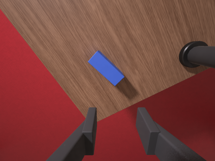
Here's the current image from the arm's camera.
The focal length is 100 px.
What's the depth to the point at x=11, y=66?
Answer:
1100 mm
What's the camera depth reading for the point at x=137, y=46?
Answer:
366 mm
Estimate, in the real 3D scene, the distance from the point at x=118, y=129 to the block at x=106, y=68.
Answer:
1240 mm
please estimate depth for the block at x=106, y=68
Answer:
330 mm
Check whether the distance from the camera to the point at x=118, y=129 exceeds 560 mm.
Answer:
Yes
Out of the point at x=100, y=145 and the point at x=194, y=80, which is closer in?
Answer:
The point at x=194, y=80
